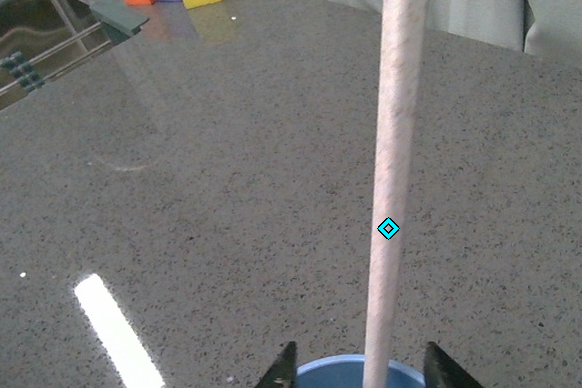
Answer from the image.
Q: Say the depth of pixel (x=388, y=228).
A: About 7.7 cm from the camera.
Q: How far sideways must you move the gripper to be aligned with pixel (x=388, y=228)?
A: For pixel (x=388, y=228): 0.5 cm right.
